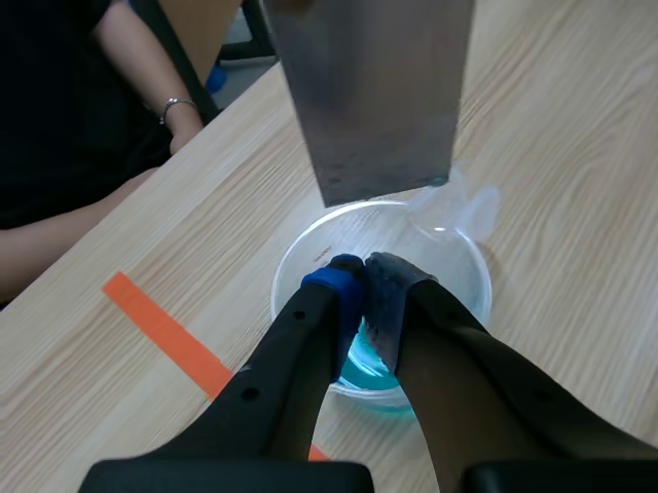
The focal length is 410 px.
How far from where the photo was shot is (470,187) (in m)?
0.300

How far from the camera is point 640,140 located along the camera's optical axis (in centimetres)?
29.2

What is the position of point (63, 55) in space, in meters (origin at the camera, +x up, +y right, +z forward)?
(0.245, -0.330, 0.491)

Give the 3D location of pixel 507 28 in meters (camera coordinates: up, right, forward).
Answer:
(0.222, 0.171, 0.391)

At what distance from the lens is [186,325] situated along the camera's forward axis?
0.285 m

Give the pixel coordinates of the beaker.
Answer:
[458,252]

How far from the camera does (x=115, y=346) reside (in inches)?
11.31

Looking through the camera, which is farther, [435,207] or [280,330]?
[435,207]

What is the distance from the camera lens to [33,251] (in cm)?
45.4

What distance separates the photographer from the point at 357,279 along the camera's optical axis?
11.5cm

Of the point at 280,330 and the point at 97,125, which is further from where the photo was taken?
the point at 97,125

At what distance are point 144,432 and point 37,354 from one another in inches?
4.66

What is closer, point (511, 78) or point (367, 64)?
point (367, 64)

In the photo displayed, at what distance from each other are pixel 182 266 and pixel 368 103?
248mm

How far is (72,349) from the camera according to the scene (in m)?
0.293

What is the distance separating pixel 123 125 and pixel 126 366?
38.0cm

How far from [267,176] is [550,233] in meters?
0.222

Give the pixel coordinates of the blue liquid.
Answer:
[362,364]

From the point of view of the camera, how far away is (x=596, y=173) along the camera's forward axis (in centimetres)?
28.4
